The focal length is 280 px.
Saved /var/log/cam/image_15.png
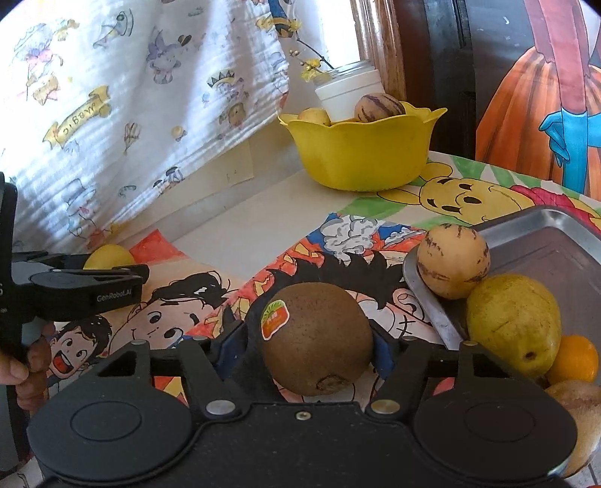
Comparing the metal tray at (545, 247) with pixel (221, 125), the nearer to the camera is the metal tray at (545, 247).
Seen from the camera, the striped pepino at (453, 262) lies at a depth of 0.15 metres.
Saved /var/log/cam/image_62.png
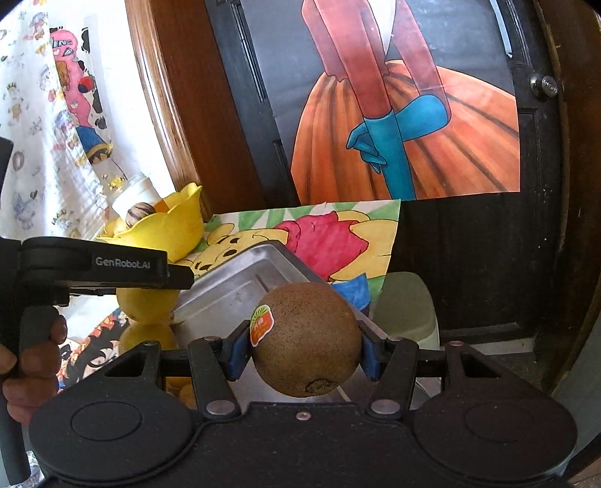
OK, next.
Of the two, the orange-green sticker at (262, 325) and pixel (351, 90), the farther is pixel (351, 90).
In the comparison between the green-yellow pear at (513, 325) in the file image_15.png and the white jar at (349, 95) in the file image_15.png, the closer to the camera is the green-yellow pear.
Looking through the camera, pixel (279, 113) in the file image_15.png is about 0.36 metres away.
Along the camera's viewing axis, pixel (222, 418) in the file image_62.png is 0.05 metres out.
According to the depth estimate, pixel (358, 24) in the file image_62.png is 0.46 metres from the camera.
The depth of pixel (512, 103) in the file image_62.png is 0.44 metres.
